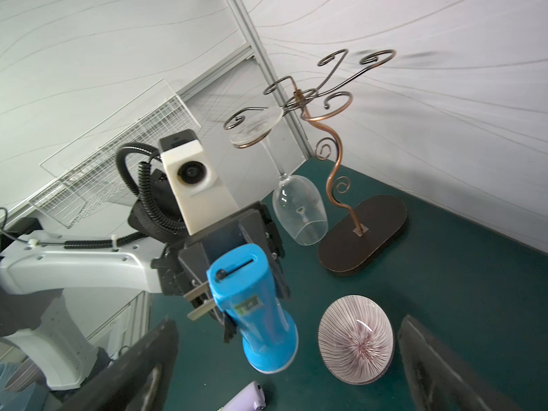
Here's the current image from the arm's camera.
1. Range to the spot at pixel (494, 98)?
About 27.6 cm.
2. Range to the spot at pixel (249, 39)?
About 66.7 cm.
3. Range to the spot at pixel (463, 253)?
About 39.2 cm.
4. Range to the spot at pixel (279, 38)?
About 57.7 cm.
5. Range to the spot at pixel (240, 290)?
About 12.4 cm.
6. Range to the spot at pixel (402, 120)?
About 41.6 cm.
